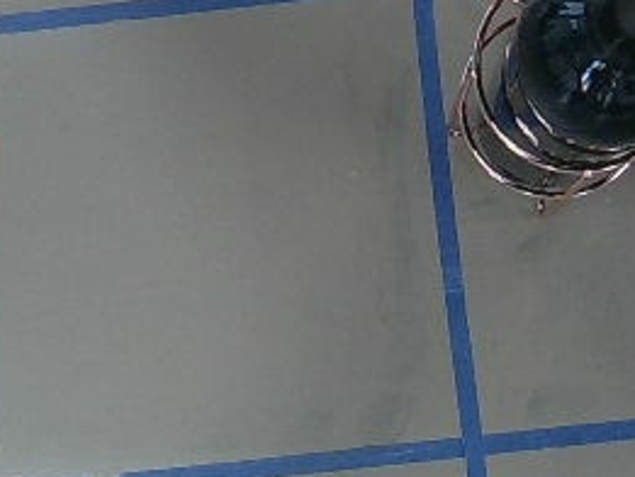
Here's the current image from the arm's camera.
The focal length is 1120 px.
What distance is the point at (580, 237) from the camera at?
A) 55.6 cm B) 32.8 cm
A) 55.6 cm
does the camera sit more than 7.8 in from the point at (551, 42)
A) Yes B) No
A) Yes
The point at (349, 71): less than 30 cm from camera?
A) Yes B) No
B) No
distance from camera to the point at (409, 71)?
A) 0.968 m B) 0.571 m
B) 0.571 m
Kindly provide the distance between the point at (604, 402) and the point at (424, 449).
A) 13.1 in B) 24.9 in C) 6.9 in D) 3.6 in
D) 3.6 in
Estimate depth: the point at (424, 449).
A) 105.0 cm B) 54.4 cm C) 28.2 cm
B) 54.4 cm
